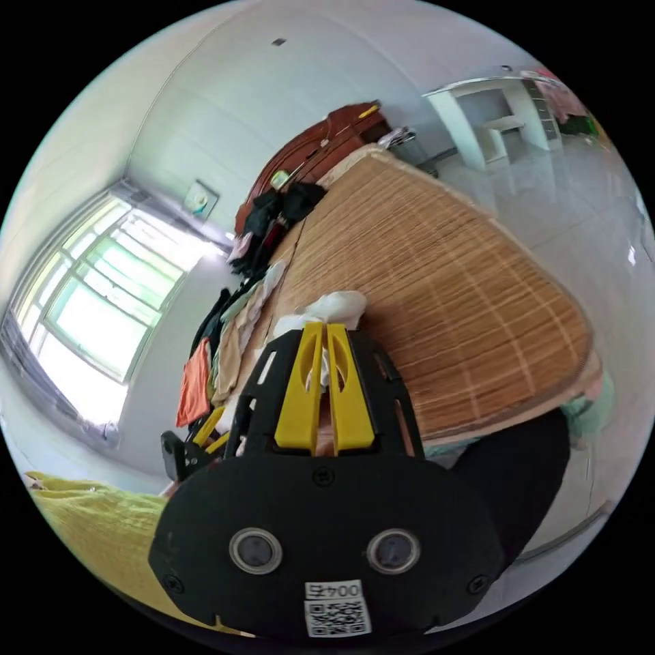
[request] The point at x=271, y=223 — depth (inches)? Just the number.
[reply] 56.3
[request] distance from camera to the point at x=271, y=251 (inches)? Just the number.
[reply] 56.2
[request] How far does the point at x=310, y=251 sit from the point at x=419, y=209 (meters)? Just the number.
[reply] 0.504
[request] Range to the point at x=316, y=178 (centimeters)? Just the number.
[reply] 143.1
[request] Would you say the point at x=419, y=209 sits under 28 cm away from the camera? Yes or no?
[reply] no
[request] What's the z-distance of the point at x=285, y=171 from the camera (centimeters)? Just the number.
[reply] 147.5
